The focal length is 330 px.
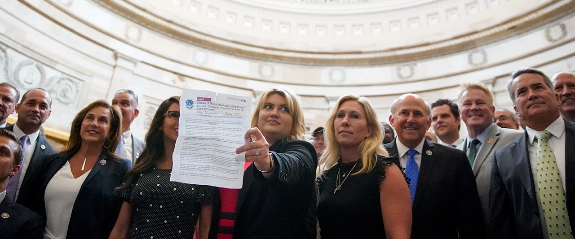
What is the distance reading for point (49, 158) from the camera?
10.7 feet

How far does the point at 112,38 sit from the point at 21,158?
909cm

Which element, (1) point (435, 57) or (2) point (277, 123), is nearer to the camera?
(2) point (277, 123)

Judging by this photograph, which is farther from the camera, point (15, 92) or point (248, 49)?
point (248, 49)

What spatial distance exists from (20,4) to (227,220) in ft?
33.7

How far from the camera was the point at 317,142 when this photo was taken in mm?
5195

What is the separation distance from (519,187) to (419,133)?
920 mm

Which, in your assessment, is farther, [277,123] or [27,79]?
[27,79]

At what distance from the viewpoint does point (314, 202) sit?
2596 mm

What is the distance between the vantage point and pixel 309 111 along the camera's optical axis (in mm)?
13086

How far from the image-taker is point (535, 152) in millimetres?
2984

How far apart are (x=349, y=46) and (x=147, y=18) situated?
26.8 ft

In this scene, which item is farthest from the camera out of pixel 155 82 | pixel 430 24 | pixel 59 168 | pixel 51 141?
pixel 430 24

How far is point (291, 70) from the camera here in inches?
542

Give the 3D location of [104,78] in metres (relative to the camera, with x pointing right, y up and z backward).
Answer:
(-5.85, 1.31, -10.51)

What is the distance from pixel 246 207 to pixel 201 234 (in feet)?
2.00

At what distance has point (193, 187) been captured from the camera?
2.62 m

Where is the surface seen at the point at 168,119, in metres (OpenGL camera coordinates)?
(-1.06, 0.00, -2.94)

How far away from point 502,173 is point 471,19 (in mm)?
12108

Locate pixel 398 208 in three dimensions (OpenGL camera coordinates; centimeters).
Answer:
(73, -58, -215)

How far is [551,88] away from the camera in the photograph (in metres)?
3.14

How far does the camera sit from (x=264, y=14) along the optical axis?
14.8m

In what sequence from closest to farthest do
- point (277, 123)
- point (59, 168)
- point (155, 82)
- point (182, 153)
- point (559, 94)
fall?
point (182, 153) < point (277, 123) < point (59, 168) < point (559, 94) < point (155, 82)
